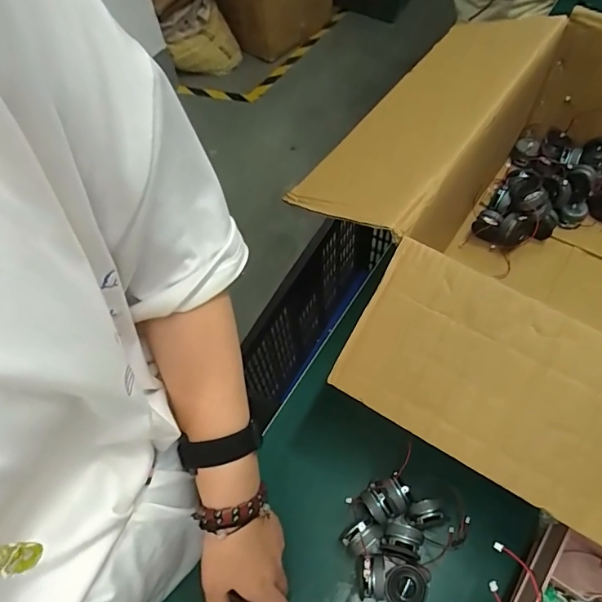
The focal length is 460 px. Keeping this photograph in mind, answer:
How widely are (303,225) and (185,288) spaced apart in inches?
47.46

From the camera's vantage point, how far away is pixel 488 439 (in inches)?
13.65

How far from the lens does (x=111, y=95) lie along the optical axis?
0.741 feet

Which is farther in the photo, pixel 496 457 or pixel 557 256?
pixel 557 256

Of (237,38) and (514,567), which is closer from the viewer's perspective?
(514,567)

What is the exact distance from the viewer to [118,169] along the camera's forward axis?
24.0 centimetres

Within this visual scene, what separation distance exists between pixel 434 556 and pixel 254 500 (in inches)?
8.22

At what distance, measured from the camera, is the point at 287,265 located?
5.191ft

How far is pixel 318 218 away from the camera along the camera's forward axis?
1.481 m

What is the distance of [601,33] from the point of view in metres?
0.528

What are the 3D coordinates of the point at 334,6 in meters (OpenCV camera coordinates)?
(0.166, -1.312, 2.210)

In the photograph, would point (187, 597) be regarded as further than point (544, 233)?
No

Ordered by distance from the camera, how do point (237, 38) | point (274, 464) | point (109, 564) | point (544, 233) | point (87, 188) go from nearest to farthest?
point (87, 188), point (109, 564), point (274, 464), point (544, 233), point (237, 38)

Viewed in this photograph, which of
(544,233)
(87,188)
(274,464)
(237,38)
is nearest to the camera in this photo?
(87,188)

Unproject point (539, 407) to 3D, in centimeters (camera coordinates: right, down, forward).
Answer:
(18.9, 8.4, 33.9)

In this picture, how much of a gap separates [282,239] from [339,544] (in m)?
1.209

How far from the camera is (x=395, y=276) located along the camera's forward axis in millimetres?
394

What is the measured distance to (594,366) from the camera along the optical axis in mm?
329

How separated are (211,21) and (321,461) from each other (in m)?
2.133

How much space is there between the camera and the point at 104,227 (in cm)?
25.0

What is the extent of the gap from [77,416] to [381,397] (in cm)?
23.5

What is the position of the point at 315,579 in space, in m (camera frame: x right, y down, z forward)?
(0.015, 0.279, 0.433)

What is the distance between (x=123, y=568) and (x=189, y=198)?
267 millimetres
